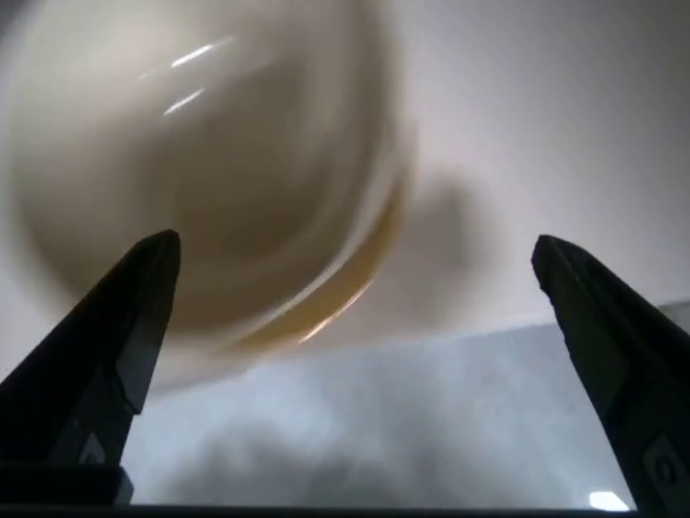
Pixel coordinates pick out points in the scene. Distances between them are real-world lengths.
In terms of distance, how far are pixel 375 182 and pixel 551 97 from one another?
0.249 ft

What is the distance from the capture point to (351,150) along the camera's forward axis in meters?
0.212

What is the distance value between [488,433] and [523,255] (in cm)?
44.6

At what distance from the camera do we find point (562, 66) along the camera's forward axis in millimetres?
185

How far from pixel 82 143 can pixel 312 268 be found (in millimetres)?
142

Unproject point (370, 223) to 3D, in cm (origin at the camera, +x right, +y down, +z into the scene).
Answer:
(1.1, -1.5, 20.6)

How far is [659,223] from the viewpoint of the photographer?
0.569 ft

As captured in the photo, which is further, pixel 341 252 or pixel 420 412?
pixel 420 412

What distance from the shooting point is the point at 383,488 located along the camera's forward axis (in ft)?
1.957

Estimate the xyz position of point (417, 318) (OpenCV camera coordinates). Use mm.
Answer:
(30, 25, 196)

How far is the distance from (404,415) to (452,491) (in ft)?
0.356

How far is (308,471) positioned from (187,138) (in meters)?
0.518

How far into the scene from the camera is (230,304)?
0.717 ft

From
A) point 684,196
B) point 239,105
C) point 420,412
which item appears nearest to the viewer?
point 684,196

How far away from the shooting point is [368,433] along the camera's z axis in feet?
1.993

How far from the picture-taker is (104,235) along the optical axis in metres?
0.235

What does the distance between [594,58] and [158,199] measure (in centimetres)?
20.1

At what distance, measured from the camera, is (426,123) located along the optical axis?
19.8 centimetres

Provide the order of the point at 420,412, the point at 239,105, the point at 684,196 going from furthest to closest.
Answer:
1. the point at 420,412
2. the point at 239,105
3. the point at 684,196

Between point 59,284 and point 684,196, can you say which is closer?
point 684,196

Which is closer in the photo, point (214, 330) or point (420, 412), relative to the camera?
point (214, 330)

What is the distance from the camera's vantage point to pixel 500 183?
0.189m

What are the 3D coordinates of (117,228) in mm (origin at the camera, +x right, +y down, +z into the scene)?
(-116, -16, 234)
